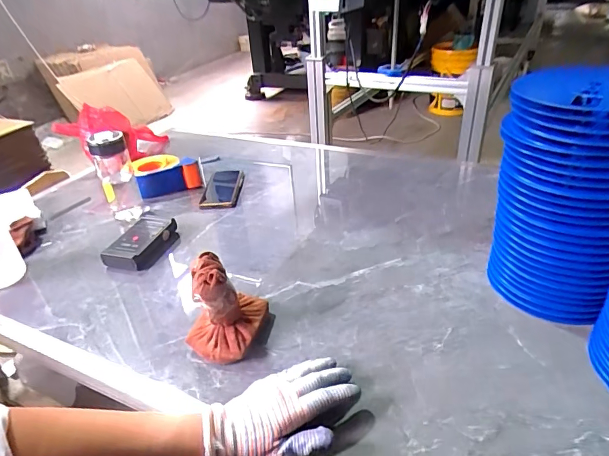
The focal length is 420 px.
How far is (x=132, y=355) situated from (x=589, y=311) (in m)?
0.599

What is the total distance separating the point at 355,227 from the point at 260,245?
0.179 meters

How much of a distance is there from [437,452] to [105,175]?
73.3 centimetres

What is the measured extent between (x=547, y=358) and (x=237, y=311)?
389mm

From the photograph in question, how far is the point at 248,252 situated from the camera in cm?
73.3

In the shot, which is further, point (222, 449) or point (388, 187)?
point (388, 187)

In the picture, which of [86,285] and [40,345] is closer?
[40,345]

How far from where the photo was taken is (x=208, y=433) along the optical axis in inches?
16.16

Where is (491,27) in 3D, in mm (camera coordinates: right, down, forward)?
(446, -478, 1002)

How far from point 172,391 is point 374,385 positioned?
0.802 ft

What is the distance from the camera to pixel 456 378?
1.630 feet

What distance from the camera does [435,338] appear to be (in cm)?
54.8

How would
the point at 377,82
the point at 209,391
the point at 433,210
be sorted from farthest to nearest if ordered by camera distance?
the point at 377,82
the point at 433,210
the point at 209,391

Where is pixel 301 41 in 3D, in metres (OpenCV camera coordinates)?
(-0.016, -1.039, 2.342)

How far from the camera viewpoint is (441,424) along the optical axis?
452 millimetres

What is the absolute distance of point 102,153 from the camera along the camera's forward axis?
2.498ft

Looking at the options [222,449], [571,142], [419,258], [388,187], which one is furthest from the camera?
[388,187]

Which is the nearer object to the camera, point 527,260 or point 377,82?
point 527,260

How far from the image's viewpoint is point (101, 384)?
533 mm

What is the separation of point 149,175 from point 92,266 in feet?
0.861

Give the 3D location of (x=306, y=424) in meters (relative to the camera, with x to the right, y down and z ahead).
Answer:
(0.002, 0.200, 0.428)

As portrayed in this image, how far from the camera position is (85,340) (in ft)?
1.908

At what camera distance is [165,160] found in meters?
0.938
